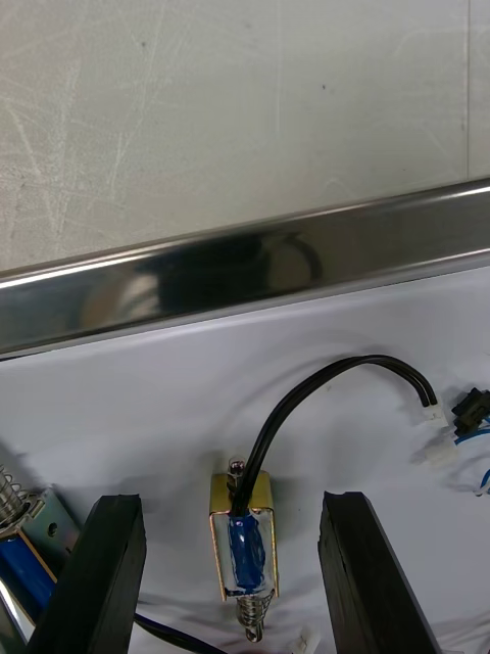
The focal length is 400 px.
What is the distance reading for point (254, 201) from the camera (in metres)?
0.09

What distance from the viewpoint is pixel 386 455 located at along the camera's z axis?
0.11 meters

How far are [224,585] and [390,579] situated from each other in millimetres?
47

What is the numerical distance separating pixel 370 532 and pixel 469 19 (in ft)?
0.36

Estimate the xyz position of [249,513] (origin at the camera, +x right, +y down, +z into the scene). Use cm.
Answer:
(0.4, 4.9, 9.9)

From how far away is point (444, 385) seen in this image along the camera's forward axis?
10.7 centimetres

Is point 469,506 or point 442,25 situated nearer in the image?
point 442,25

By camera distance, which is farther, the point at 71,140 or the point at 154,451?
the point at 154,451

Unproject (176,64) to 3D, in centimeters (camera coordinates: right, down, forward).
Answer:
(-1.2, -5.1, 8.0)

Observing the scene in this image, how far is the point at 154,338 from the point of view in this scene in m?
0.10

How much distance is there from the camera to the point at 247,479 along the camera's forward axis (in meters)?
0.10

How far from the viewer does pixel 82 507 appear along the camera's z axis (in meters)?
0.11

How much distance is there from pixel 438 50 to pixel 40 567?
0.15 meters

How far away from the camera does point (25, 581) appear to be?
0.10 m

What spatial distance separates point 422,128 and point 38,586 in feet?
0.46

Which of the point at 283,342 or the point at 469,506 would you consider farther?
the point at 469,506

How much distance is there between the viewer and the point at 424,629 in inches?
2.63
